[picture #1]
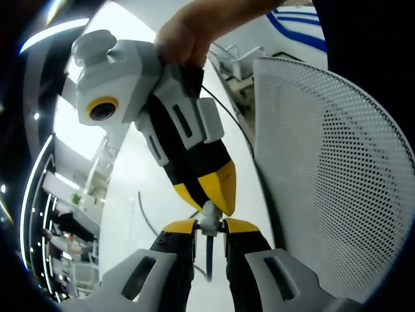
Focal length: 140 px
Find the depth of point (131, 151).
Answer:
about 0.90 m
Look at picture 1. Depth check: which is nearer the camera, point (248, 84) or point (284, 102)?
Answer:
point (284, 102)
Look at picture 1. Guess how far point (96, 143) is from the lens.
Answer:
about 2.38 m
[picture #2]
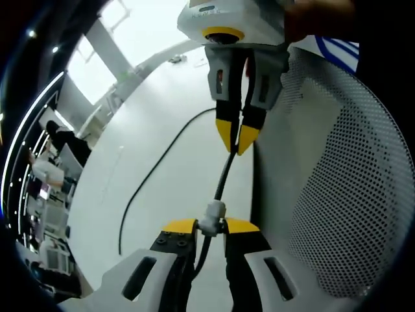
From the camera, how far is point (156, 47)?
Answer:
about 1.64 m
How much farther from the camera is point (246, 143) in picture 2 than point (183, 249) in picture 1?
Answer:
0.09 m
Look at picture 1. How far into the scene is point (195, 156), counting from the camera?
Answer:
about 0.10 m
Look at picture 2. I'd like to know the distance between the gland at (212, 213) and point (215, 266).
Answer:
about 0.18 m
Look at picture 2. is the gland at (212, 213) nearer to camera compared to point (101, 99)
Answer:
yes
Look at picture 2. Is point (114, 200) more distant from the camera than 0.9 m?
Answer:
no
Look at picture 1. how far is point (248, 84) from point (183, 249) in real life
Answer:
about 1.90 m
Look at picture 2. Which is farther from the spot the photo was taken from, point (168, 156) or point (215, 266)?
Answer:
point (168, 156)
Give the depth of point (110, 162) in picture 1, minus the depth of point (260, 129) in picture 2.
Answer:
1.46 m
